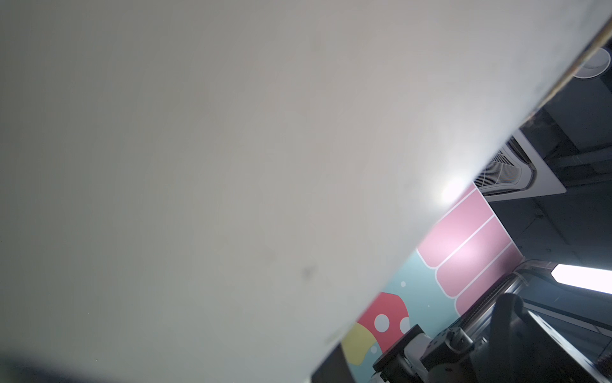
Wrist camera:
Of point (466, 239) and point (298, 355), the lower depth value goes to point (298, 355).
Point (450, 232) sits 687 millimetres from the camera.
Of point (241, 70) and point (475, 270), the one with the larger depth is point (475, 270).
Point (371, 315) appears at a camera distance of 649 millimetres.
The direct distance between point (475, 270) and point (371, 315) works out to 355 millimetres.
